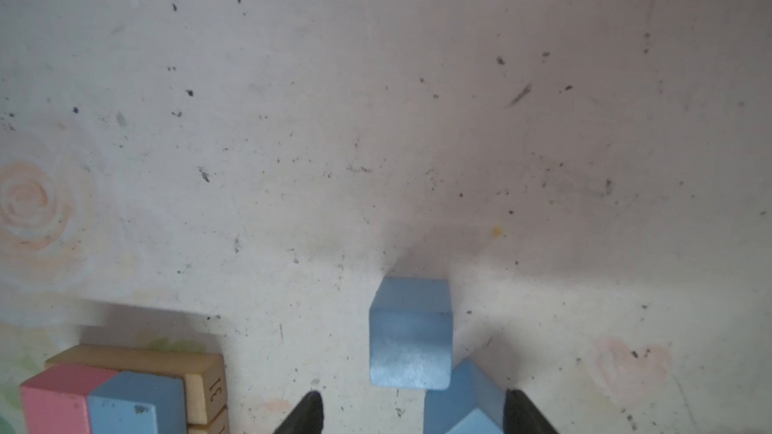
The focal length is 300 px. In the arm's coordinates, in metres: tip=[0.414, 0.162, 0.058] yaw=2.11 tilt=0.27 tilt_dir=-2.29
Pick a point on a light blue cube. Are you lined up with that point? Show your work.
Light blue cube: at (411, 306)
Where the gripper would land: (413, 378)
Offset right in the image ≈ 0.000 m
Offset up in the image ≈ 0.025 m
Image right, in the arm's axes = (cos(yaw), sin(yaw)) = (cos(2.11), sin(2.11)) = (-0.513, 0.858)
Image up, in the arm's axes = (-sin(yaw), cos(yaw)) = (-0.858, -0.513)
Move = offset right · image right + offset up · image up = 0.000 · (-0.513, 0.858) + 0.025 · (-0.858, -0.513) = (-0.021, -0.013) m
Goal = tip + move = (0.414, 0.162) + (-0.021, -0.013) = (0.393, 0.149) m
Length of the move = √((-0.021)² + (-0.013)²) = 0.025 m
Lined up (within 0.02 m)? 0.025 ≥ 0.02, so no
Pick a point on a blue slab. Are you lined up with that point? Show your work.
Blue slab: at (137, 405)
Where the gripper would land: (413, 378)
Offset right in the image ≈ -0.110 m
Offset up in the image ≈ -0.017 m
Image right, in the arm's axes = (cos(yaw), sin(yaw)) = (cos(2.11), sin(2.11)) = (-0.513, 0.858)
Image up, in the arm's axes = (-sin(yaw), cos(yaw)) = (-0.858, -0.513)
Move = offset right · image right + offset up · image up = -0.110 · (-0.513, 0.858) + (-0.017) · (-0.858, -0.513) = (0.071, -0.086) m
Goal = tip + move = (0.414, 0.162) + (0.071, -0.086) = (0.485, 0.076) m
Length of the move = √(0.071² + (-0.086)²) = 0.112 m
Lined up (within 0.02 m)? 0.112 ≥ 0.02, so no
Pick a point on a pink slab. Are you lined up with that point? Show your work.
Pink slab: at (66, 415)
Where the gripper would land: (413, 378)
Offset right in the image ≈ -0.143 m
Offset up in the image ≈ -0.023 m
Image right, in the arm's axes = (cos(yaw), sin(yaw)) = (cos(2.11), sin(2.11)) = (-0.513, 0.858)
Image up, in the arm's axes = (-sin(yaw), cos(yaw)) = (-0.858, -0.513)
Move = offset right · image right + offset up · image up = -0.143 · (-0.513, 0.858) + (-0.023) · (-0.858, -0.513) = (0.093, -0.111) m
Goal = tip + move = (0.414, 0.162) + (0.093, -0.111) = (0.507, 0.051) m
Length of the move = √(0.093² + (-0.111)²) = 0.145 m
Lined up (within 0.02 m)? 0.145 ≥ 0.02, so no
